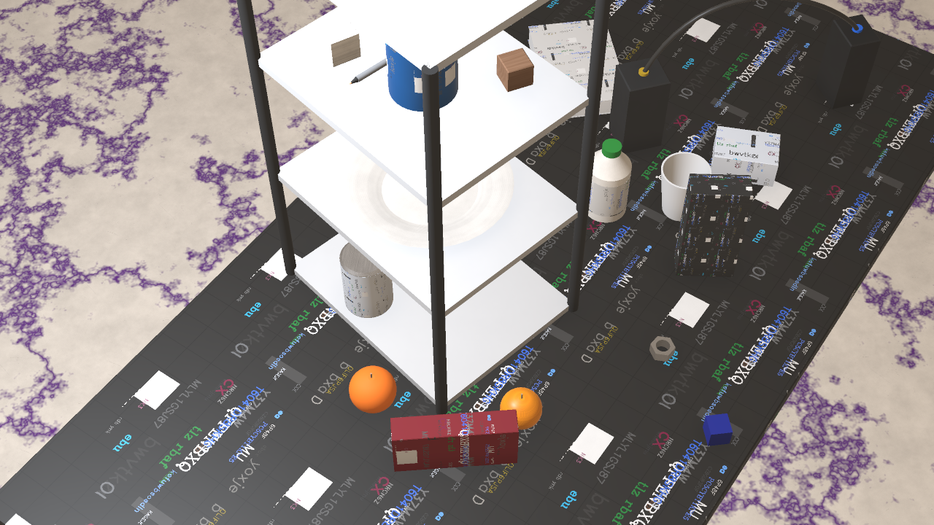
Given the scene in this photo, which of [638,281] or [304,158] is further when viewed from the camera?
[638,281]

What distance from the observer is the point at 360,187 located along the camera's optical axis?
185.3 centimetres

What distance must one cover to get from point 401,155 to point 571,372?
509 millimetres

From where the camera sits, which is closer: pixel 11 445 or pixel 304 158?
pixel 304 158

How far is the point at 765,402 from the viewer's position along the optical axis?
192.2cm

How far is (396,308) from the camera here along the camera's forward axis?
2012 mm

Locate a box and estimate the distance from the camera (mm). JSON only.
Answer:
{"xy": [746, 154], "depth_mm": 2151}

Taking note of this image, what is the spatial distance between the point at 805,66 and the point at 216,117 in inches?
61.04

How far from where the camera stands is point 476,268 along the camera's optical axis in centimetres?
178.0

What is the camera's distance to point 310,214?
214.5 cm

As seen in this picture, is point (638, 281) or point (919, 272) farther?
point (919, 272)

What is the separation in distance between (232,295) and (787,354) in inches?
33.26

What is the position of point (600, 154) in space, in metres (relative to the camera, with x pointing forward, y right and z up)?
(2.054, 0.207, 0.166)

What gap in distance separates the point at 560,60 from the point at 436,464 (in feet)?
2.671

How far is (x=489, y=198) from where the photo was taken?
1.842 m

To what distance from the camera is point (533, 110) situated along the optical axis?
165.4 centimetres

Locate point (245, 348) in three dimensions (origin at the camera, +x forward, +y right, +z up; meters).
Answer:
(1.983, -0.331, -0.128)

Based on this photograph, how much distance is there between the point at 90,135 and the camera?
3269mm
